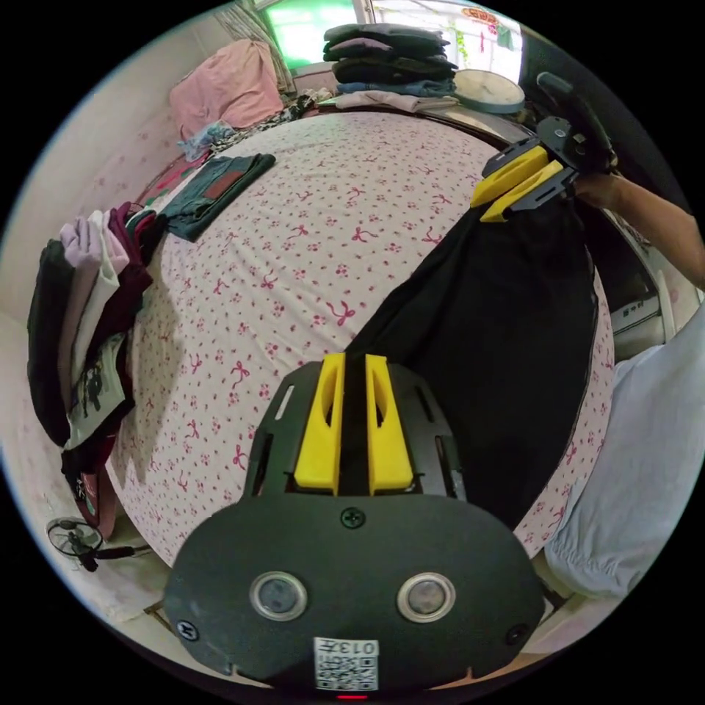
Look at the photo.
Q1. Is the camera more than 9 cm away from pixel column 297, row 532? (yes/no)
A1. No

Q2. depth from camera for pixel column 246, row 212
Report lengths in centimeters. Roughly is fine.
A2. 33 cm

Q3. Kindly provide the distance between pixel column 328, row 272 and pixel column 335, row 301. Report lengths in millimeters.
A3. 49 mm

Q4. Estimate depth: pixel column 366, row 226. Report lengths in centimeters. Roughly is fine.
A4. 28 cm

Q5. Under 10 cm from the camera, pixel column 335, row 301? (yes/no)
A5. No

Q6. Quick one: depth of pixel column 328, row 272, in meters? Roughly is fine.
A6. 0.27 m

